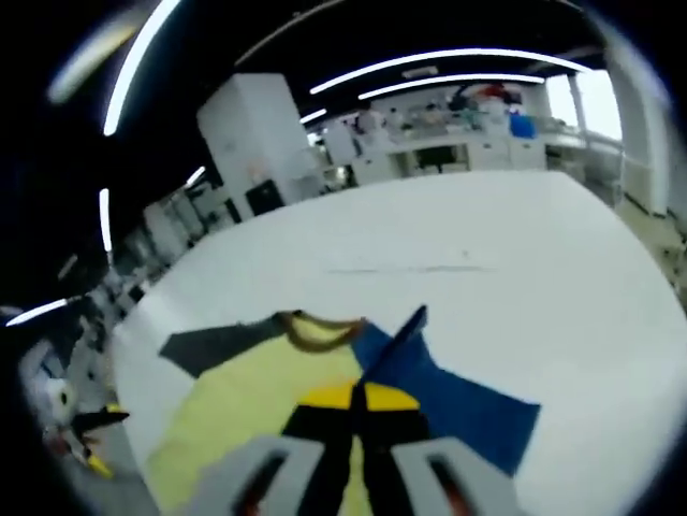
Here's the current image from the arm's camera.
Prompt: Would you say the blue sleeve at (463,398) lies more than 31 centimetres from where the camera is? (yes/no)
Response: no

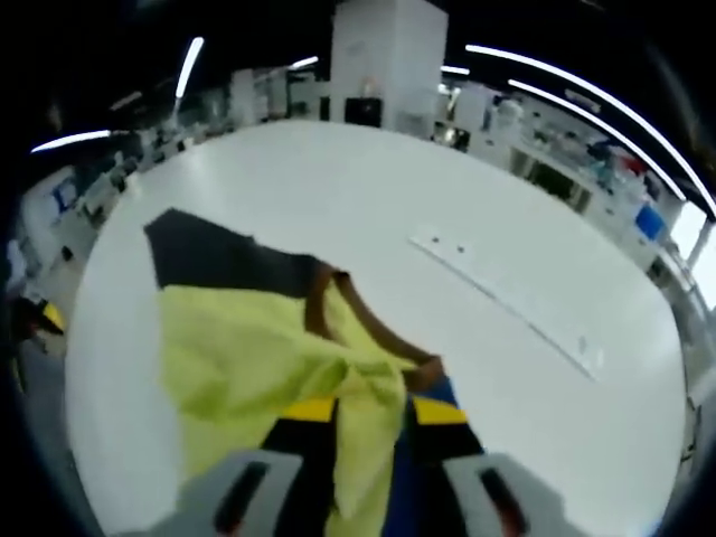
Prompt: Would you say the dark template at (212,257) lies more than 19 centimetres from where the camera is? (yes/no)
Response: yes

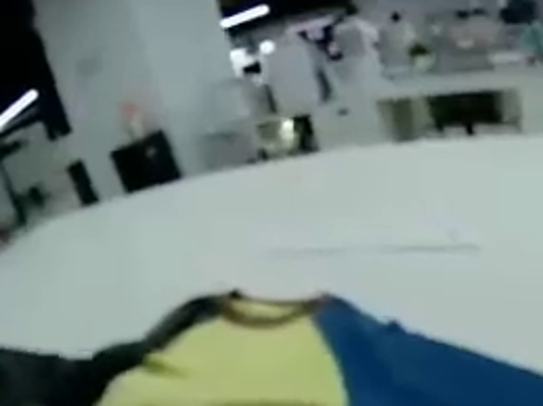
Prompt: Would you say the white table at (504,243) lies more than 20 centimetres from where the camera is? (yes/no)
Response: yes

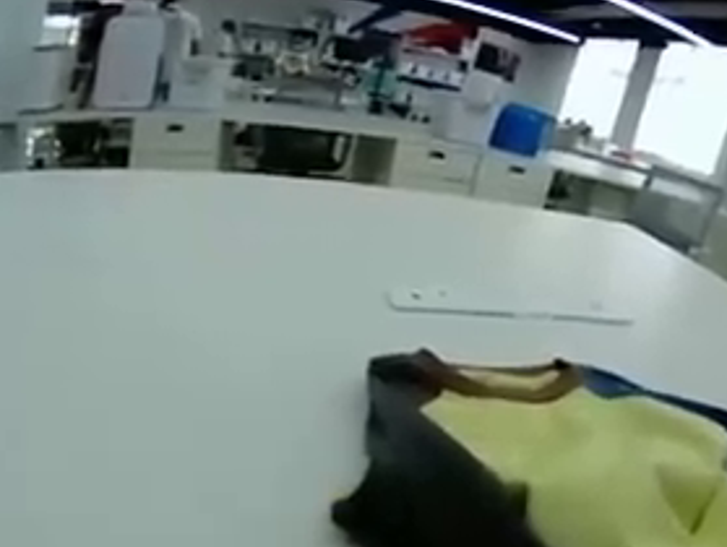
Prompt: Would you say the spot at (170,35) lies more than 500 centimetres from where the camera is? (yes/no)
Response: no

